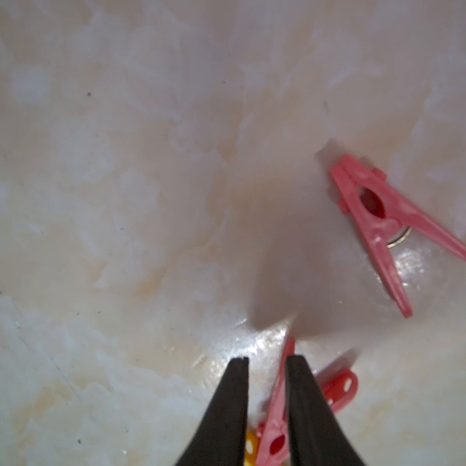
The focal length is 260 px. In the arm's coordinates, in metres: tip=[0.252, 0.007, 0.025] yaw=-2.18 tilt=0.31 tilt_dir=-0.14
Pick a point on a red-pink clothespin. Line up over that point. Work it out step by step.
Red-pink clothespin: pixel (277, 408)
Spot straight below the gripper: (280, 348)
Gap right in the picture ≈ 0.000 m
Gap up in the picture ≈ -0.018 m
Picture right, in the arm's axes = (cos(yaw), sin(yaw)) = (cos(-2.18), sin(-2.18)) = (-0.572, -0.820)
Picture up, in the arm's axes = (-sin(yaw), cos(yaw)) = (0.820, -0.572)
Move = gap right × picture right + gap up × picture up = 0.000 × (-0.572, -0.820) + (-0.018) × (0.820, -0.572) = (-0.015, 0.010) m
Target = tip + move = (0.252, 0.007) + (-0.015, 0.010) = (0.237, 0.017) m
Distance to move = √((-0.015)² + 0.010²) = 0.018 m
Lined up already (within 0.02 m)? 0.018 < 0.02, so yes
